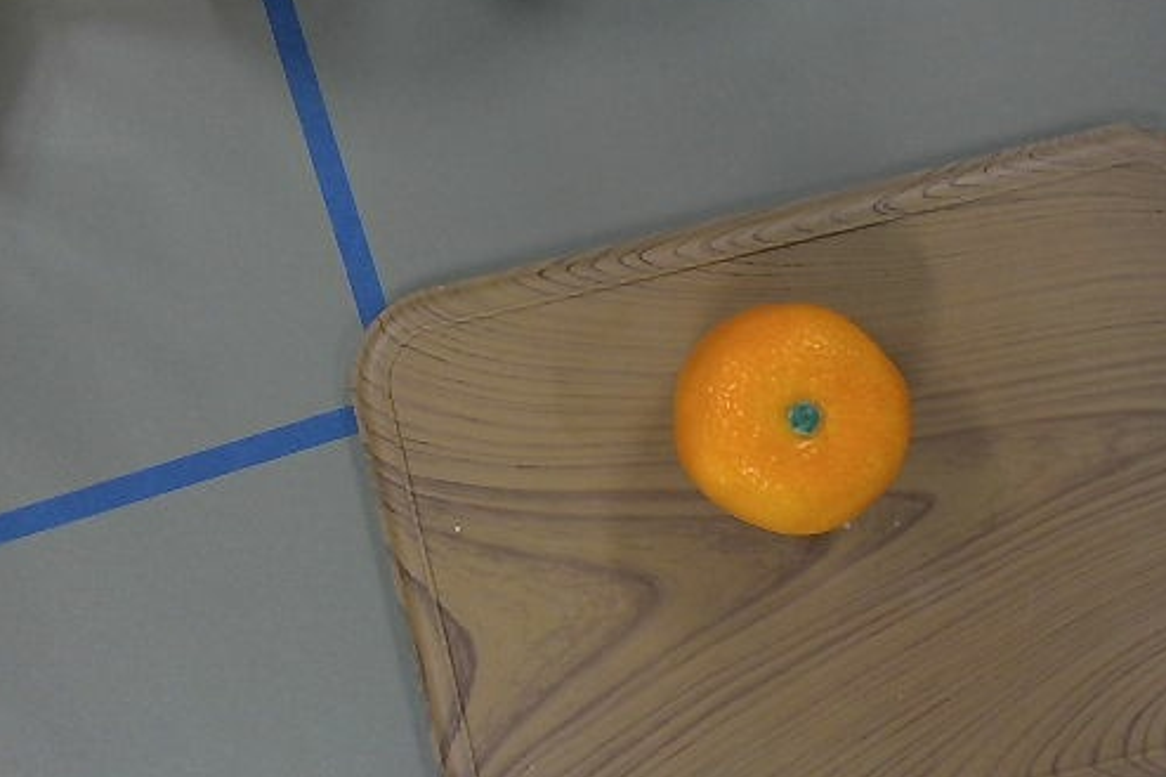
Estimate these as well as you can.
Give your best guess for how wide the orange is. Use centimetres. Leave out the unit. Answer: 6.9
